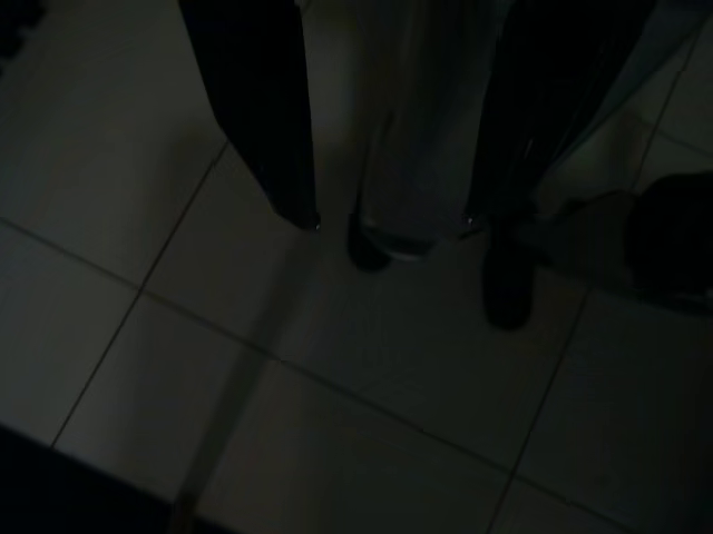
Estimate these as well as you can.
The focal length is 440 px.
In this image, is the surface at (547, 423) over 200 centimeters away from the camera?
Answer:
No.
